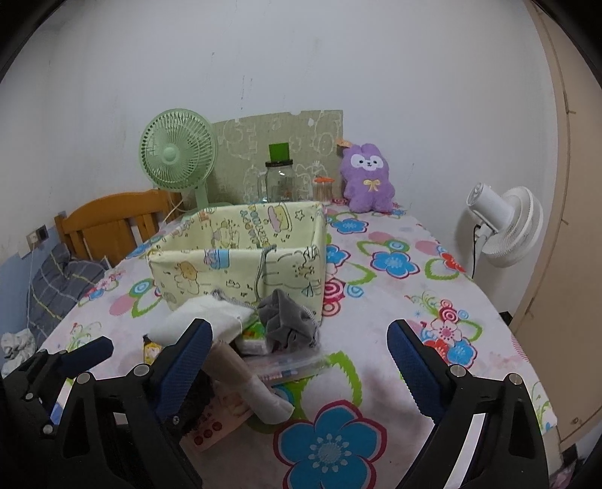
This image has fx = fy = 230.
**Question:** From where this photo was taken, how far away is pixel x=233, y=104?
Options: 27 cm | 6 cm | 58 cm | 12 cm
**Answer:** 58 cm

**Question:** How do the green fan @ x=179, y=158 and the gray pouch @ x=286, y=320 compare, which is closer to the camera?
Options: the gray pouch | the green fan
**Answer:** the gray pouch

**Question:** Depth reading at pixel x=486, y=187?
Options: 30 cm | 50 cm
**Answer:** 50 cm

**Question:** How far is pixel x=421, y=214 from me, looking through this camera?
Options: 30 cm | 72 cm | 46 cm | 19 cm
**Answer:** 72 cm

